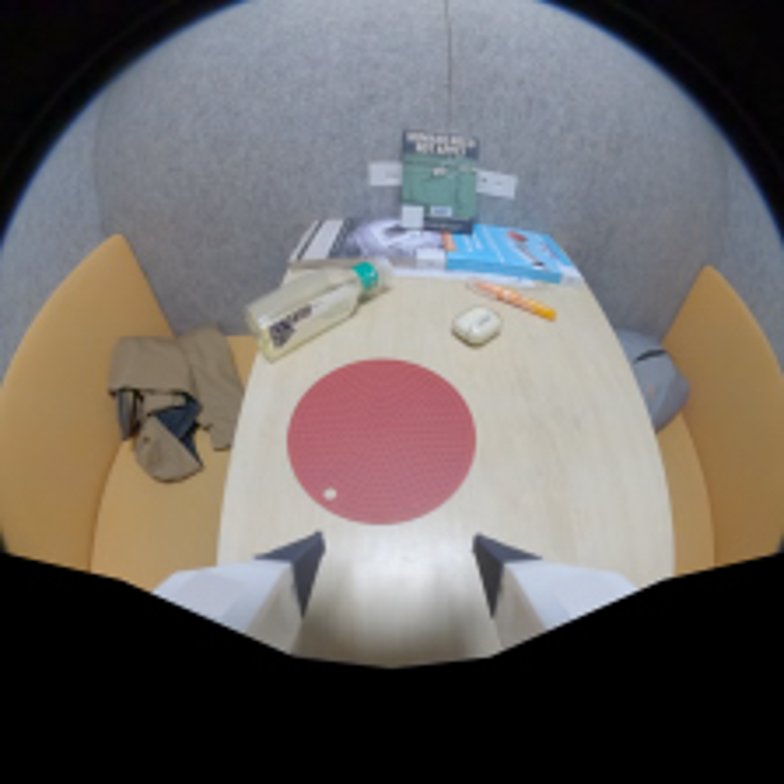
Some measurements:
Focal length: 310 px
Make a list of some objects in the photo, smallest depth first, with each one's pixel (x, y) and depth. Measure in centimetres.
red round placemat: [383, 442], 26.9 cm
clear plastic bottle: [302, 309], 31.8 cm
orange pen: [509, 295], 40.0 cm
green book: [439, 169], 43.7 cm
blue book: [491, 246], 48.3 cm
brown jacket: [152, 376], 53.8 cm

